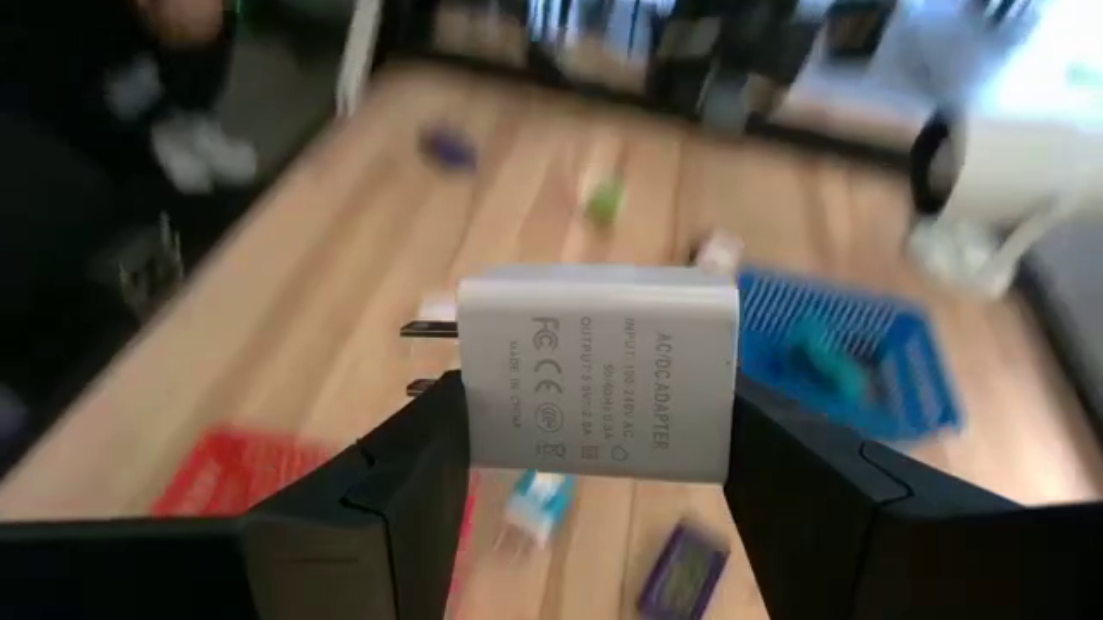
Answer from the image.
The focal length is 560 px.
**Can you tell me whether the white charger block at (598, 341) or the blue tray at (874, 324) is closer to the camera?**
white charger block

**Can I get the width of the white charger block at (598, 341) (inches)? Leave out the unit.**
2

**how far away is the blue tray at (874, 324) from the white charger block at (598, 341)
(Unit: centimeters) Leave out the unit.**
44

